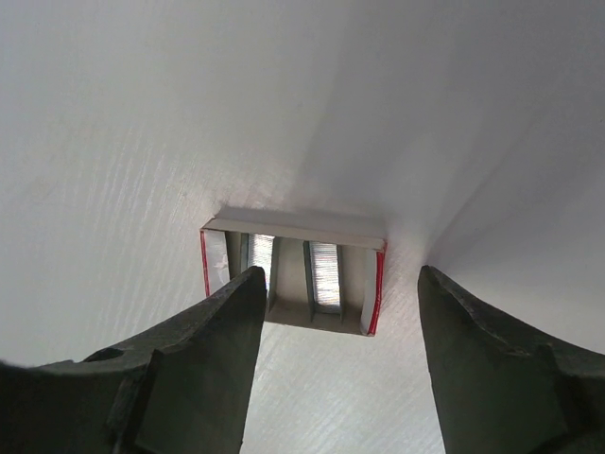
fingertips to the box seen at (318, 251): 0.012 metres
